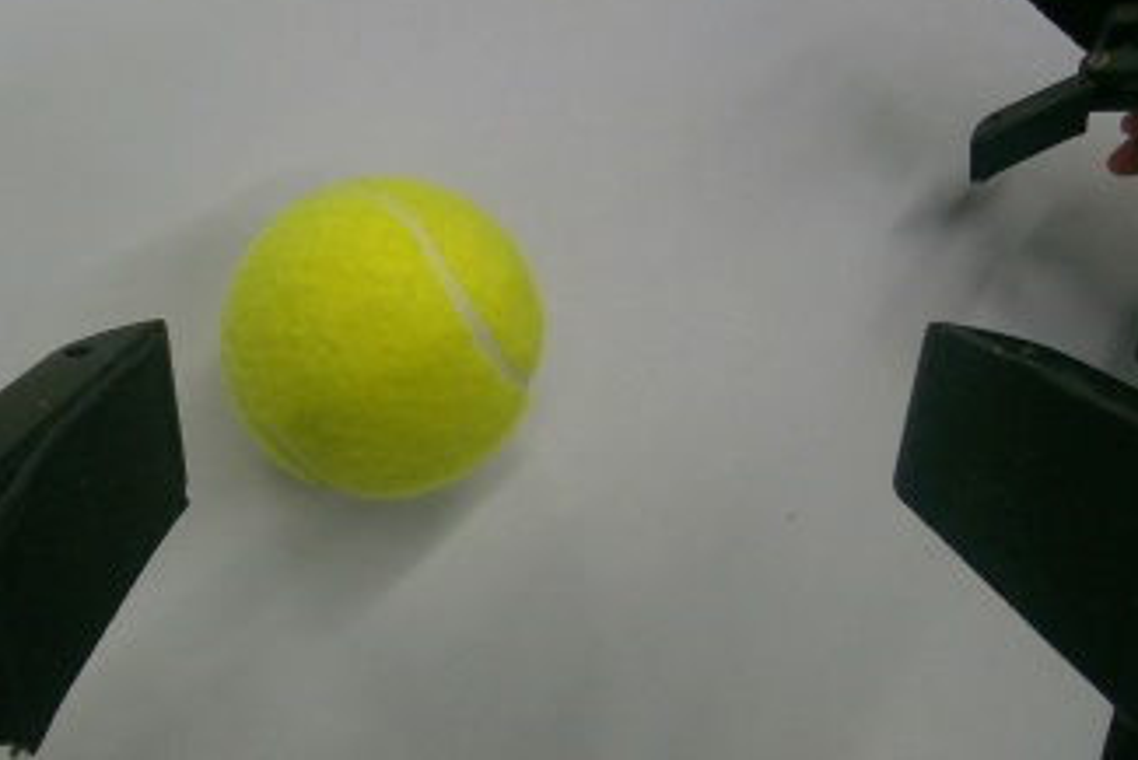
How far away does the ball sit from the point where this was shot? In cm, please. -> ~13.2 cm
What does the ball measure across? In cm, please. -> ~6.0 cm
